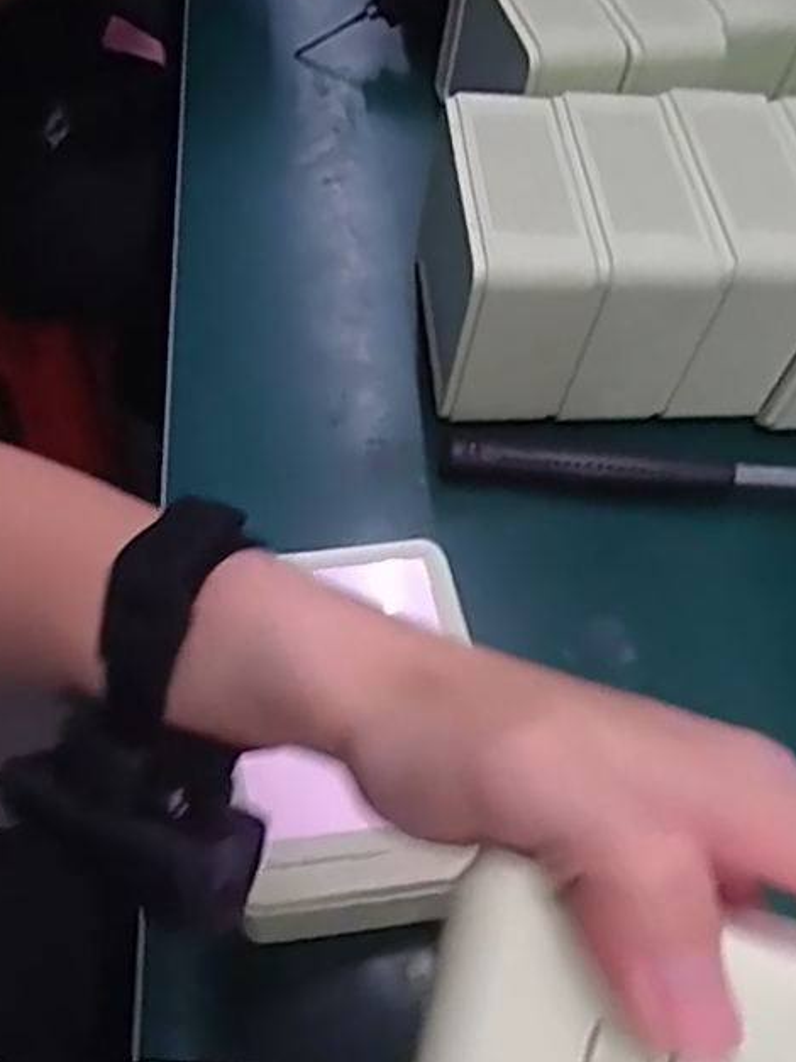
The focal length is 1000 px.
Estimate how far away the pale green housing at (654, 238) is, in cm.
50.1
